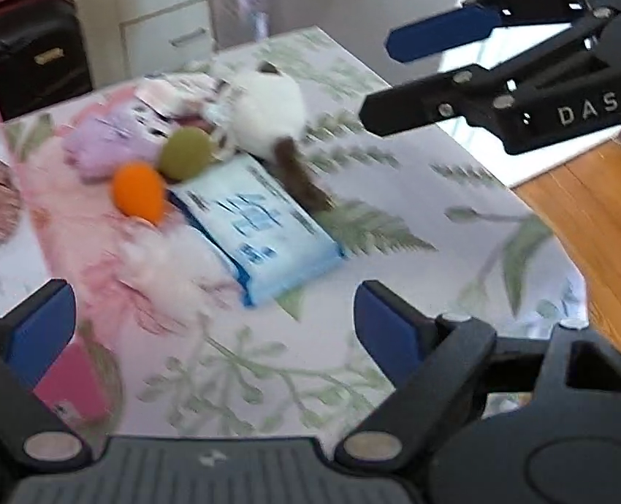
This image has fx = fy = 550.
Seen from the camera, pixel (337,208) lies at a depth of 44.3 cm.
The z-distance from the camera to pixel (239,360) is 35.7 cm.
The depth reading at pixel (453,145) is 50.9 cm.
